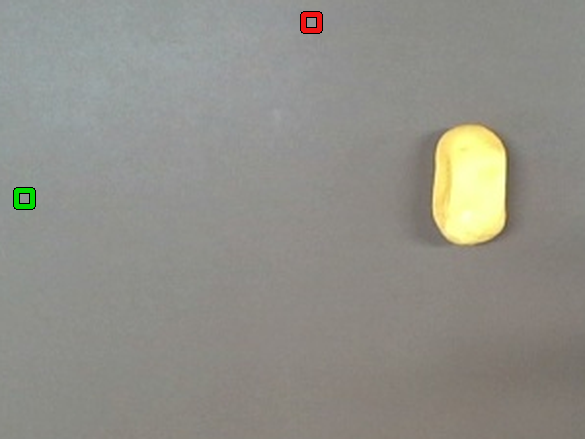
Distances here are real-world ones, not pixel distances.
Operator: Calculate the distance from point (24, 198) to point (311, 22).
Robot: about 27.7 cm
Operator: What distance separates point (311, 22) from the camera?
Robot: about 61.8 cm
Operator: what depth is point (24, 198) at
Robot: about 66.4 cm
